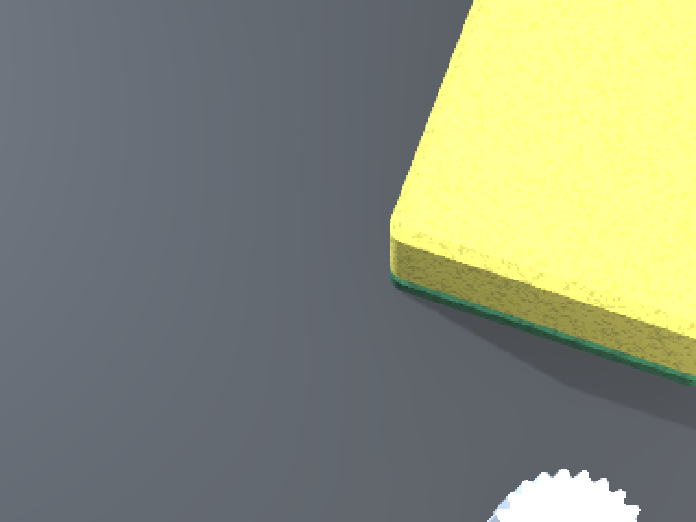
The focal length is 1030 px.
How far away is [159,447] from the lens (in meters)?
0.19

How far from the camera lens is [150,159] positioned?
206 mm

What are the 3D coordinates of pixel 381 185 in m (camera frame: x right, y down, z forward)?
(0.007, -0.015, 0.202)

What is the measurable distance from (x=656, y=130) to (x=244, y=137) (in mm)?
80

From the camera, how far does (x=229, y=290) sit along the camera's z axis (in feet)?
0.64

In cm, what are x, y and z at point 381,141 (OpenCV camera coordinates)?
(0.7, -2.4, 20.5)

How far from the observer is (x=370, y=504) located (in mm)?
181

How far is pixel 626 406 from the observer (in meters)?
0.18

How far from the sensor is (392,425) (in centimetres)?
18.6

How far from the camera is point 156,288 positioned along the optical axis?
19.7 centimetres

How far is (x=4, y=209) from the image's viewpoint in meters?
0.20

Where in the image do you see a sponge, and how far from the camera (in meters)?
[630,104], 0.174 meters
